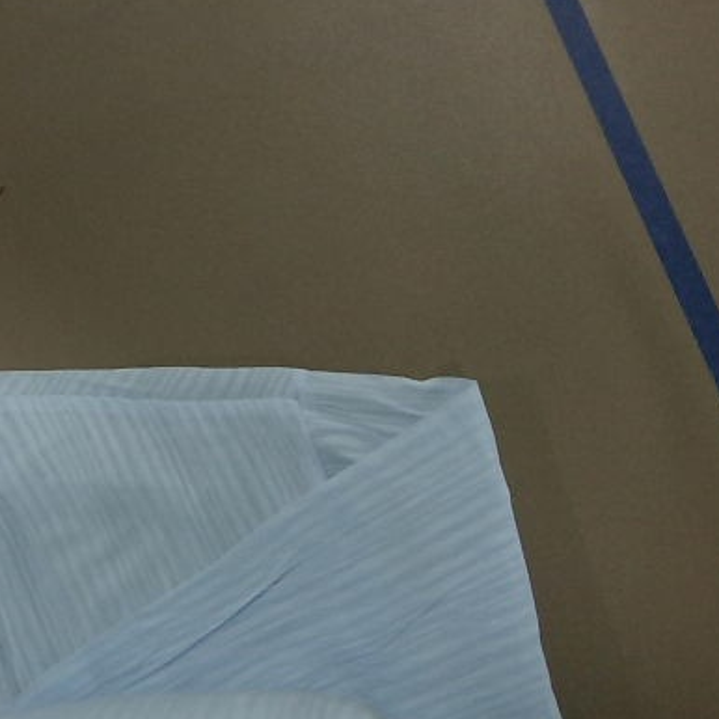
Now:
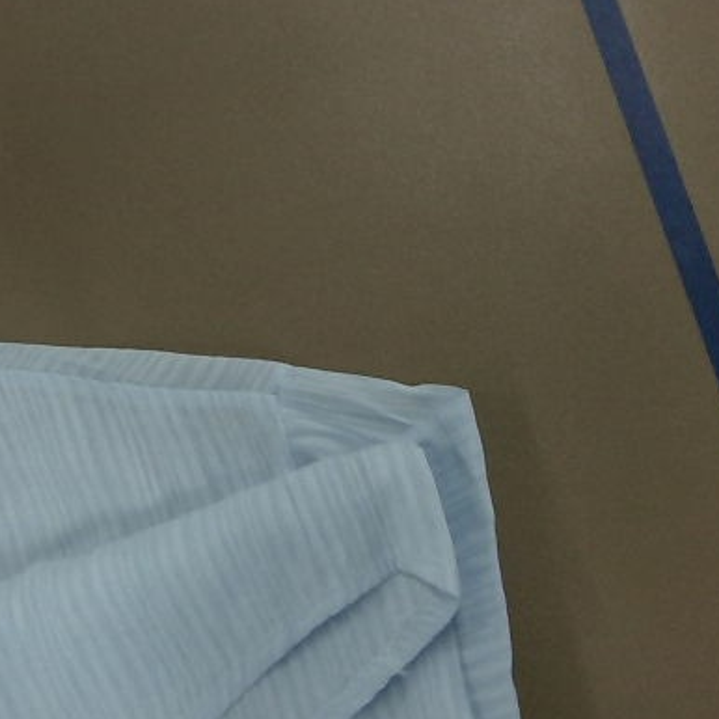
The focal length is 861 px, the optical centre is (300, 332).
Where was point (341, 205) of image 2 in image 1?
[340, 216]
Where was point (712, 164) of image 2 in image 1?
[681, 151]
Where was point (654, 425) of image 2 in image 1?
[646, 397]
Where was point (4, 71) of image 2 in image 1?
[7, 113]
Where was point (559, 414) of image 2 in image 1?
[559, 394]
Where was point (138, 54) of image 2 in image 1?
[134, 87]
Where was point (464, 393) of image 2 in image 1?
[473, 384]
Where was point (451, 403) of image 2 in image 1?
[462, 393]
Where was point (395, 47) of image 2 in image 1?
[377, 62]
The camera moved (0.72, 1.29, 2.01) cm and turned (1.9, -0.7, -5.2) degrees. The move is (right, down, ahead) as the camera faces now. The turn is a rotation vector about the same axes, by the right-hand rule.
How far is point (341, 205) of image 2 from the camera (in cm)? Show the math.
Same point in image 1: (340, 216)
Lens distortion: small
Corrected for the turn = (340, 216) rotated by (-1.9, 0.7, 5.2) degrees = (359, 249)
Disparity in y = 249 - 205 = 44 px
Pixels from centre = 249 - 332 = -83 px
Depth = (focal length × move down - pixels from centre × move ahead) / disparity = (861 × 1.29 - (-83) × 2.01) / 44 = (1110.69 - (-166.83)) / 44 = 1277.52 / 44 = 29.0 cm
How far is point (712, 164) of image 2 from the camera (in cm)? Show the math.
Same point in image 1: (681, 151)
Lens distortion: small
Corrected for the turn = (681, 151) rotated by (-1.9, 0.7, 5.2) degrees = (705, 215)
Disparity in y = 215 - 164 = 51 px
Pixels from centre = 215 - 332 = -117 px
Depth = (focal length × move down - pixels from centre × move ahead) / disparity = (861 × 1.29 - (-117) × 2.01) / 51 = (1110.69 - (-235.17)) / 51 = 1345.86 / 51 = 26.4 cm
